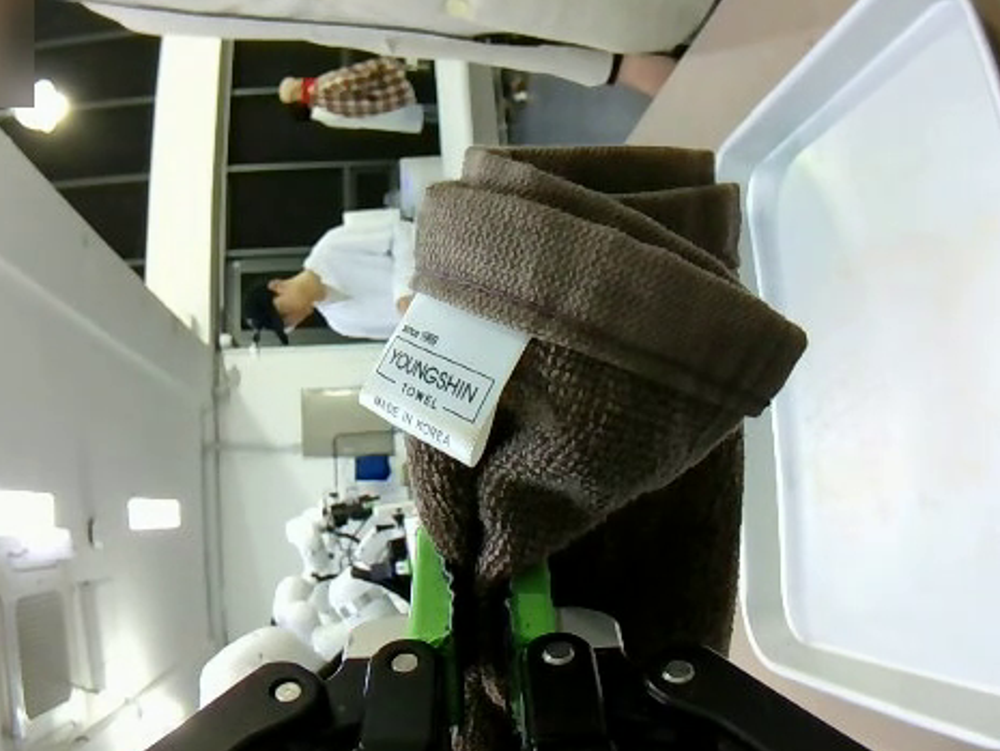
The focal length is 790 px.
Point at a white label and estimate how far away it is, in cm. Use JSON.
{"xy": [444, 366], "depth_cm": 11.9}
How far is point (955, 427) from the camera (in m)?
0.320
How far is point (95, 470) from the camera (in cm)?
356.8
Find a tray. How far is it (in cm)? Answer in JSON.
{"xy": [912, 554], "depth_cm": 34.9}
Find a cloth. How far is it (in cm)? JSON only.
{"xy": [607, 478], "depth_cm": 11.0}
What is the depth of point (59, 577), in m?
3.001
